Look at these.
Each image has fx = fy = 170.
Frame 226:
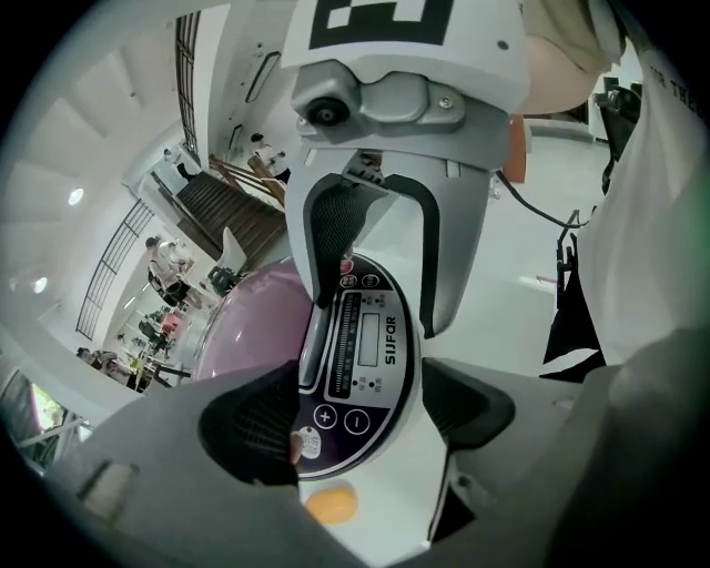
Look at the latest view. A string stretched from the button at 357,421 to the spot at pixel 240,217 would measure 384 cm.
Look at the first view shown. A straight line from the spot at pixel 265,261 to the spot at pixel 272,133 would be 283 cm long.
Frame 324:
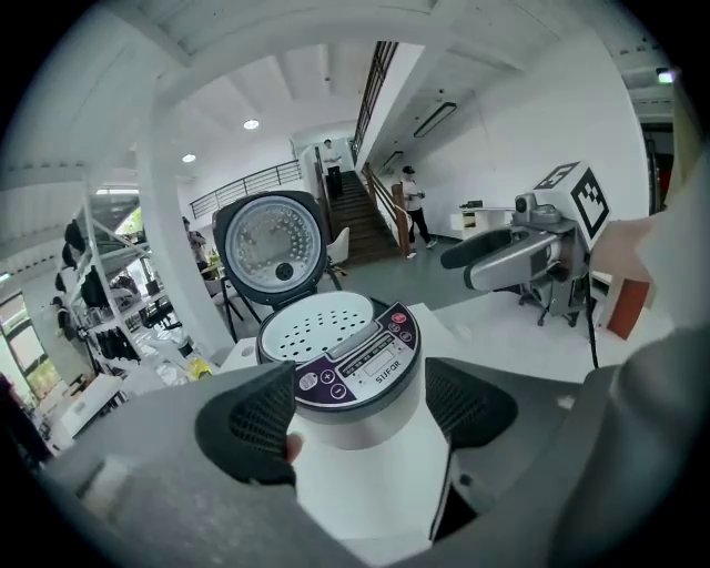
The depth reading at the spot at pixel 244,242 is 33 cm.
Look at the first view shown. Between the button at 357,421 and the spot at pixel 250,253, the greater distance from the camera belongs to the spot at pixel 250,253.
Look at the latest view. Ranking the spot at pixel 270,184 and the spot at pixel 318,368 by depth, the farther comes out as the spot at pixel 270,184.
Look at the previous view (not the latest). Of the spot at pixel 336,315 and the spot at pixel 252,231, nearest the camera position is the spot at pixel 336,315.
